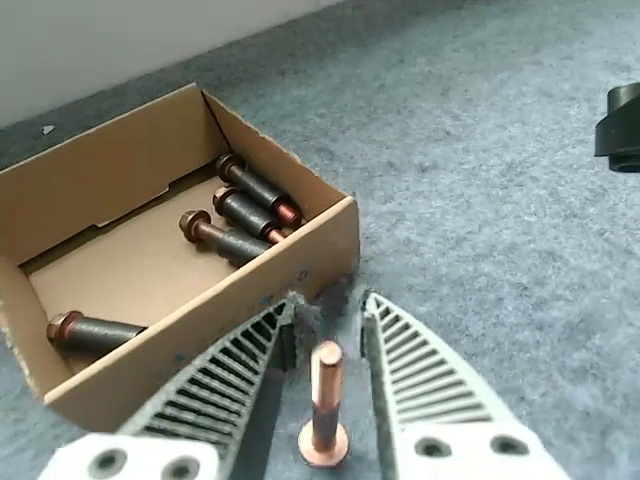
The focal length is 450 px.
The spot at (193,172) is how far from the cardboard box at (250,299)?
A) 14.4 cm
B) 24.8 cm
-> A) 14.4 cm
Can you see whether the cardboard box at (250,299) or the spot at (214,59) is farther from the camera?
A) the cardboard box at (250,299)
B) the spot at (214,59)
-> B) the spot at (214,59)
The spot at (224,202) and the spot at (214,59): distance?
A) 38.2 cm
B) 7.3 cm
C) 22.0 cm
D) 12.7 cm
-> C) 22.0 cm
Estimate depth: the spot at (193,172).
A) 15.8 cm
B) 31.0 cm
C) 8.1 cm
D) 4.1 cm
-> B) 31.0 cm
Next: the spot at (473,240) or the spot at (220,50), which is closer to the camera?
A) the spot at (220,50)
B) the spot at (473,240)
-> B) the spot at (473,240)
